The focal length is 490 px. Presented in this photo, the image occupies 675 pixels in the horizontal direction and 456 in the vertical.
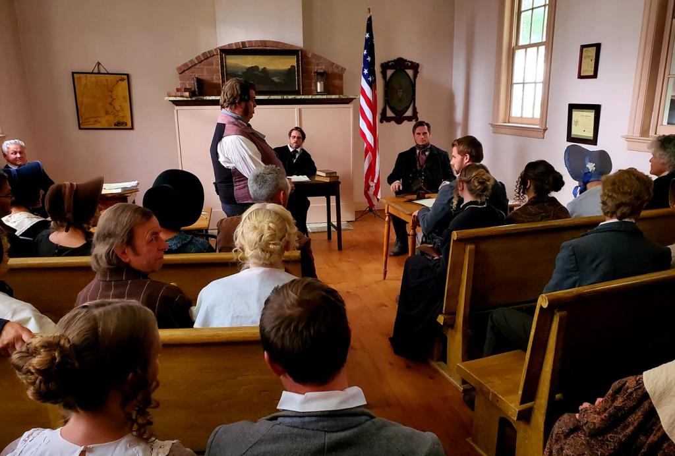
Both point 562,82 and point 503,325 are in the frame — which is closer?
point 503,325

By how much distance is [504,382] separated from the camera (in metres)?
1.95

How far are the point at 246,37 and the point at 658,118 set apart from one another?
14.1ft

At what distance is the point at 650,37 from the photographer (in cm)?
388

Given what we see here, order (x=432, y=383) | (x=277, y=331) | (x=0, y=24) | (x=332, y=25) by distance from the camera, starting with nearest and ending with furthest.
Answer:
(x=277, y=331) < (x=432, y=383) < (x=0, y=24) < (x=332, y=25)

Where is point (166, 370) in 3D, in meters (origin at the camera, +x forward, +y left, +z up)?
(1.44, 0.50, -0.42)

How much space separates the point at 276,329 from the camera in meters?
0.90

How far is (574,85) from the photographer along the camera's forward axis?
4.73 m

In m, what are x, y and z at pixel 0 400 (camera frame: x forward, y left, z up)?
(1.45, 1.00, -0.51)

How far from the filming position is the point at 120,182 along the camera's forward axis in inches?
241

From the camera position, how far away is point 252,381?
4.82 ft

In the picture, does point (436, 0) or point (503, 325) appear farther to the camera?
point (436, 0)

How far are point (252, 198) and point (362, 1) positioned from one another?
4552 mm

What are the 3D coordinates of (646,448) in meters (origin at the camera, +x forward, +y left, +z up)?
(1.10, -0.69, -0.50)

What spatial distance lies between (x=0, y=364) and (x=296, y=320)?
40.9 inches

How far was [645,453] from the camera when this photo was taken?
1104mm

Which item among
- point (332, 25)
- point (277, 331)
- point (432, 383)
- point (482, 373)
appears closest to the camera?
point (277, 331)

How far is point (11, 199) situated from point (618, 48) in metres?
4.63

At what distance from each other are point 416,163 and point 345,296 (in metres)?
1.84

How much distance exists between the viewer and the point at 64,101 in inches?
226

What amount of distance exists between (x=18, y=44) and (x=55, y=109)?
75 cm

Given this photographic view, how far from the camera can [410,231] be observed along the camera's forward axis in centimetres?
382
